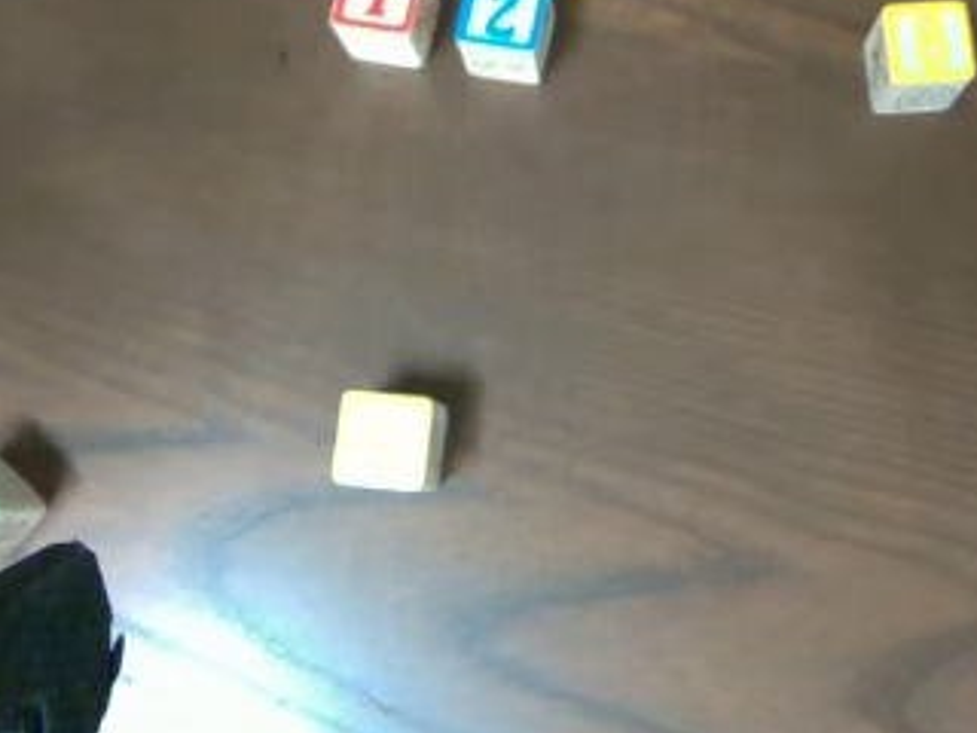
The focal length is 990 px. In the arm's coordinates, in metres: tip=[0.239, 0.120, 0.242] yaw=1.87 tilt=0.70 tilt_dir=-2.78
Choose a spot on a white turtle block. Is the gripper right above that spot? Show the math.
White turtle block: at (383, 1)
Where the gripper would land: (619, 557)
Offset right in the image ≈ -0.083 m
Offset up in the image ≈ 0.194 m
Image right, in the arm's axes = (cos(yaw), sin(yaw)) = (cos(1.87), sin(1.87)) = (-0.295, 0.956)
Image up, in the arm's axes = (-sin(yaw), cos(yaw)) = (-0.956, -0.295)
Move = offset right * image right + offset up * image up = -0.083 * (-0.295, 0.956) + 0.194 * (-0.956, -0.295) = (-0.161, -0.137) m
New position = tip + move = (0.239, 0.120) + (-0.161, -0.137) = (0.078, -0.017) m
Length of the move = sqrt((-0.161)^2 + (-0.137)^2) = 0.211 m
Lined up (within 0.02 m)? 0.211 >= 0.02, so no
